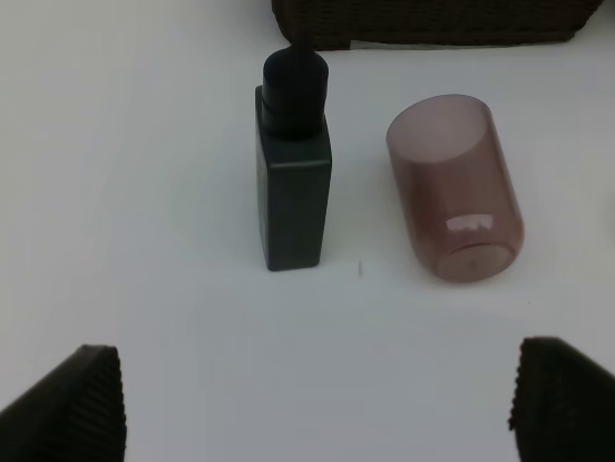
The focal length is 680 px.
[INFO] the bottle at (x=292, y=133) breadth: 3.6 cm
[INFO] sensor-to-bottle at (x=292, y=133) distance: 32.3 cm
